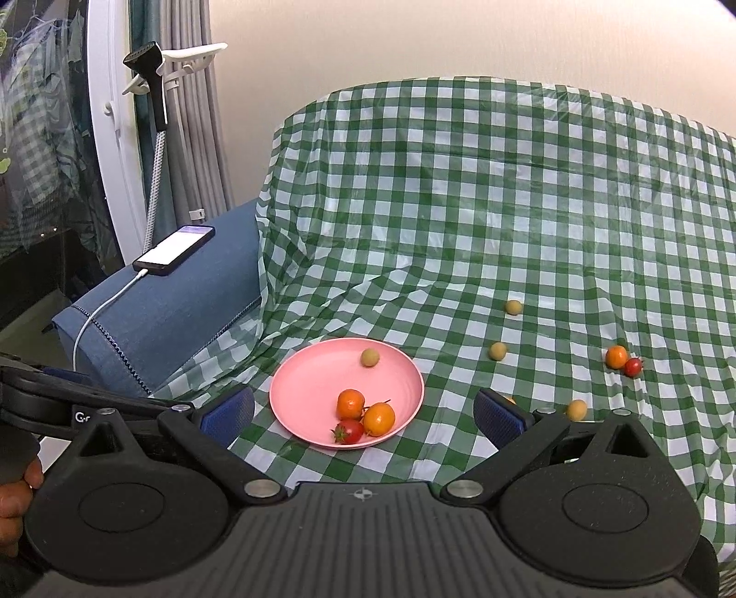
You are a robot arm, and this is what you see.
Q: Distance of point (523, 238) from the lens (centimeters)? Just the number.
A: 65.5
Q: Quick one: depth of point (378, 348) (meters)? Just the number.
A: 0.505
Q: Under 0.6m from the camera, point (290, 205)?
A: Nope.
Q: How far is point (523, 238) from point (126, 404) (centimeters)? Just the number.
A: 71.6
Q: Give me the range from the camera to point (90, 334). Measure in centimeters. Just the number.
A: 33.1
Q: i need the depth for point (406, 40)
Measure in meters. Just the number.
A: 0.711
